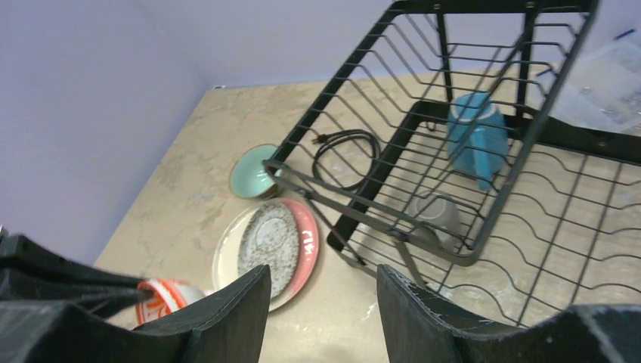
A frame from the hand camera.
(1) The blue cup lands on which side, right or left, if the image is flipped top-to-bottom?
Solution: right
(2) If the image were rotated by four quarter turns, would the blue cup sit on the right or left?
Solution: right
